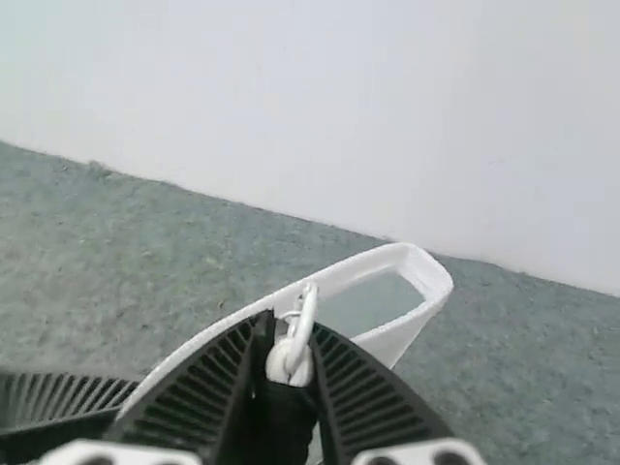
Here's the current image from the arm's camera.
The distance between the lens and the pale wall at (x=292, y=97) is 49 cm.
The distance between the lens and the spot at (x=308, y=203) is 56 cm.
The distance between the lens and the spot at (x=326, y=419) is 9 cm.
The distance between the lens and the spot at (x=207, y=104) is 52 cm.
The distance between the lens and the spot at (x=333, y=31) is 44 cm.
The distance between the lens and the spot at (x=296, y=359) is 11 cm.
